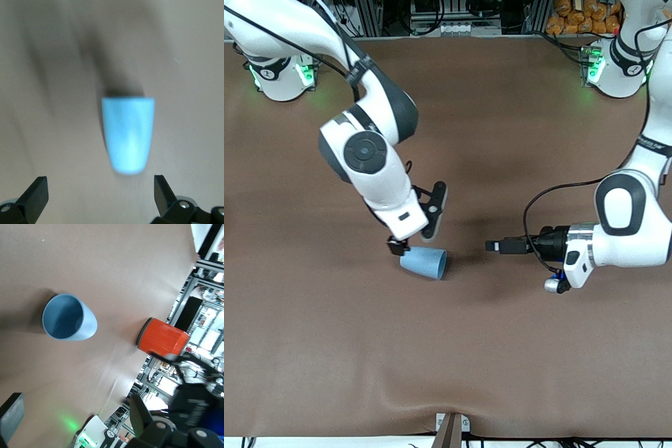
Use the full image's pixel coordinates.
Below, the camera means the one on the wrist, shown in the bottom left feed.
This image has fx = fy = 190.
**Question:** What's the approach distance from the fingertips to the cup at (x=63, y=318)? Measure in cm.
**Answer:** ~20.8 cm.

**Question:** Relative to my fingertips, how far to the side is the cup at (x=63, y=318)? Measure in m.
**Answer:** Left 0.039 m.

